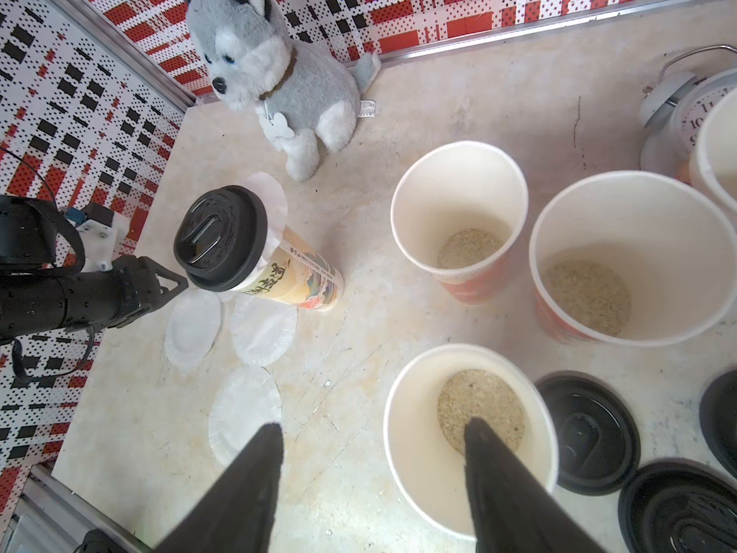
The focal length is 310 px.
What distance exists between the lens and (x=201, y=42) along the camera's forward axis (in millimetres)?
343

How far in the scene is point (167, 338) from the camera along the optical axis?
1.670ft

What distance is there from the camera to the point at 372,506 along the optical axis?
32.9 centimetres

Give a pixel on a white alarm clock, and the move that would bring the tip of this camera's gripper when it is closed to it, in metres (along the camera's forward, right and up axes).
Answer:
(675,110), offset (0.180, 0.277, 0.189)

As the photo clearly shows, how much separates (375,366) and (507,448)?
0.293m

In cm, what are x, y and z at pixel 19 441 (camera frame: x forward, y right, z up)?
(53.6, -59.8, -26.3)

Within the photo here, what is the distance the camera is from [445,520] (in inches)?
6.21

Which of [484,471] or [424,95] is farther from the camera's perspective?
[424,95]

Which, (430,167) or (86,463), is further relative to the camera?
(86,463)

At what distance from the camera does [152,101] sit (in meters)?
0.678

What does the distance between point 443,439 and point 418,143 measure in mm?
348

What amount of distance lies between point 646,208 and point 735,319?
0.191m

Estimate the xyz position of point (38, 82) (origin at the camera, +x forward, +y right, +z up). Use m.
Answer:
(0.515, -0.553, 0.303)

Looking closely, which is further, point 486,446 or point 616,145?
point 616,145

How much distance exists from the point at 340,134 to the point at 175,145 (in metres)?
0.442

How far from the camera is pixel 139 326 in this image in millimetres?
550

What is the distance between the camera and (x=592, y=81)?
364mm

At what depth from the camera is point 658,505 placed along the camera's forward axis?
0.237 m
